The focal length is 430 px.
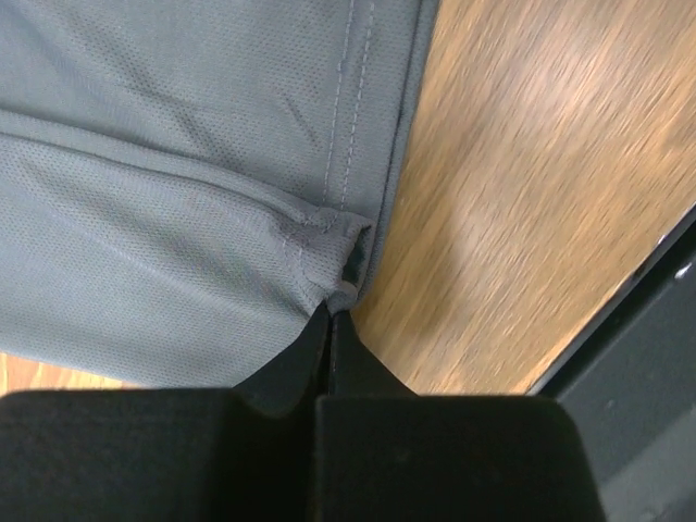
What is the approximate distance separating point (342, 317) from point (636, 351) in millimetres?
100

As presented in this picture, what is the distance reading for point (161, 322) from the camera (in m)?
0.161

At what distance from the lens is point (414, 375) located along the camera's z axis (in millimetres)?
157

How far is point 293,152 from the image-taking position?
134 millimetres

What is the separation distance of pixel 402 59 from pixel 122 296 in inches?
5.06

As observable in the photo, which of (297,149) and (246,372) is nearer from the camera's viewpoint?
(297,149)

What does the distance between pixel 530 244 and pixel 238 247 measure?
9.5 cm

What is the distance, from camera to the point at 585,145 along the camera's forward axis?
0.122 m

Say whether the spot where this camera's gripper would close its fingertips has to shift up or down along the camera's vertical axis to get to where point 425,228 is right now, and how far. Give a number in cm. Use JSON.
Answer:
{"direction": "up", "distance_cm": 3.1}

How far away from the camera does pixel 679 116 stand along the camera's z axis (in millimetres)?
116

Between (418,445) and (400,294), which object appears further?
(400,294)

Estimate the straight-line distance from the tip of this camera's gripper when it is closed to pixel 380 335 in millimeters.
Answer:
19

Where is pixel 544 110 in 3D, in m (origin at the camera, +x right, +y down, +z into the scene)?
(0.055, -0.044, 0.120)

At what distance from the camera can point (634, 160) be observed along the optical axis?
122 millimetres

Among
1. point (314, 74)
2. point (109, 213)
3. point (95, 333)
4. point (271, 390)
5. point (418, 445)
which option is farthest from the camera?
point (95, 333)

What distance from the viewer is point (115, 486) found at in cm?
2.9

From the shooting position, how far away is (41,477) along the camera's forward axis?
0.098 ft

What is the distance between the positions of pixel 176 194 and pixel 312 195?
0.045 m

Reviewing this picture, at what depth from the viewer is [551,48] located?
11.5 centimetres

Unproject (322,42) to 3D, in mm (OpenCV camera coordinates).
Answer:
(-8, -64, 121)

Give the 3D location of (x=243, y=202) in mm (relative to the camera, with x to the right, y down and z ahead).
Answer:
(-35, -20, 137)

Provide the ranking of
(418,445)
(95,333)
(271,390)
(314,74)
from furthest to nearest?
(95,333) > (314,74) > (271,390) > (418,445)

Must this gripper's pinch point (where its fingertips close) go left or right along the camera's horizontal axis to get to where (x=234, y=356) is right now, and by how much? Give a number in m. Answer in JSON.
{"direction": "left", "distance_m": 0.038}

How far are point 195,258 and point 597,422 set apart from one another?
156mm

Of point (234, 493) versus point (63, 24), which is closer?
point (234, 493)

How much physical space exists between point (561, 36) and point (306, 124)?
0.075m

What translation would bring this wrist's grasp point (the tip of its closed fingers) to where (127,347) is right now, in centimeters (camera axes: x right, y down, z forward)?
(-8.1, 1.3, 1.7)
